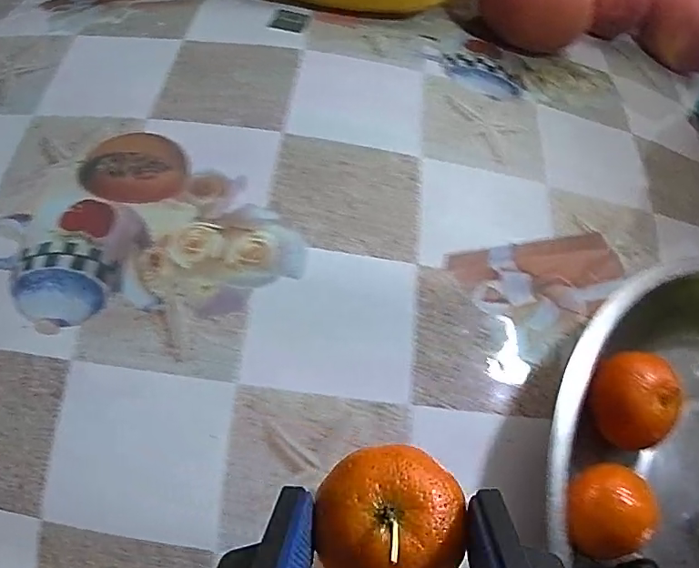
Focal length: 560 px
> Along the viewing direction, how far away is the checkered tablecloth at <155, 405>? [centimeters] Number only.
19.5
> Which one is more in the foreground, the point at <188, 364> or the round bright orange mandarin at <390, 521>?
round bright orange mandarin at <390, 521>
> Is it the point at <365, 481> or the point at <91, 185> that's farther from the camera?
point at <91, 185>
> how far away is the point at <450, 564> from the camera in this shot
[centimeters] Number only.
10.6
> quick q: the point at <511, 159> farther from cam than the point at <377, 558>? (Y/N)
Y
